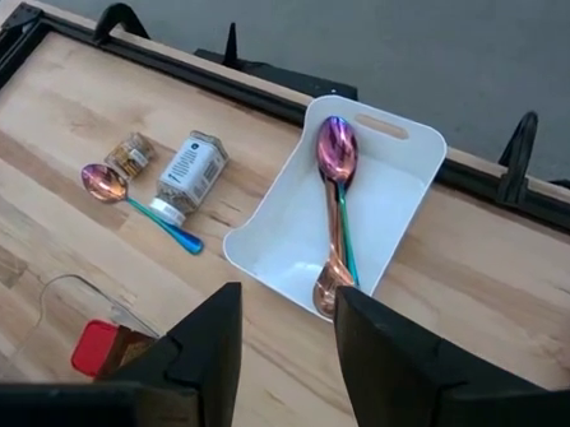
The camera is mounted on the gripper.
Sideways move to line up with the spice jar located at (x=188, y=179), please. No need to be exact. Left by 8 centimeters
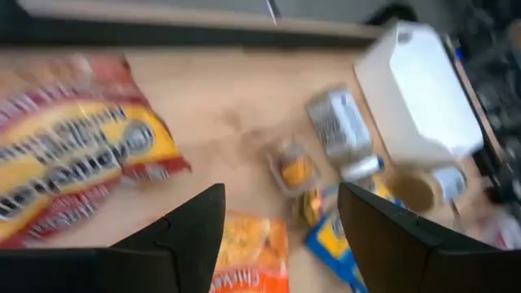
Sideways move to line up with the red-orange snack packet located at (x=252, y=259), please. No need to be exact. Left by 2 centimeters
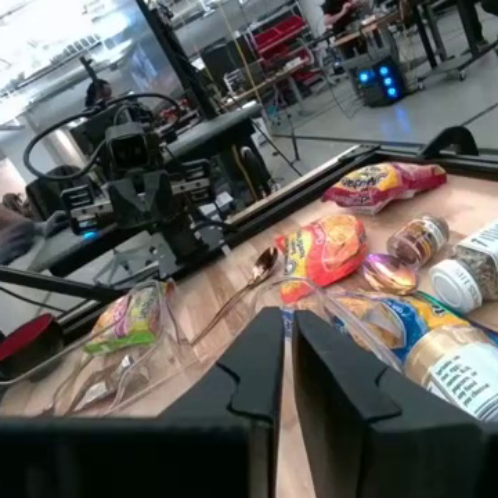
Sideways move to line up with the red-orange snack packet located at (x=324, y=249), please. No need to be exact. Right by 8 centimeters
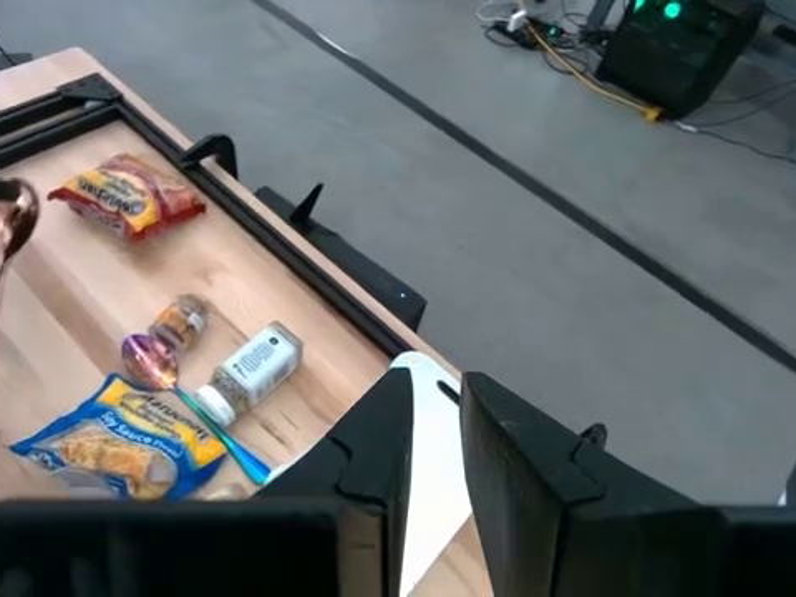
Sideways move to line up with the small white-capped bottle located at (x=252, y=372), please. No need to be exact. Left by 14 centimeters
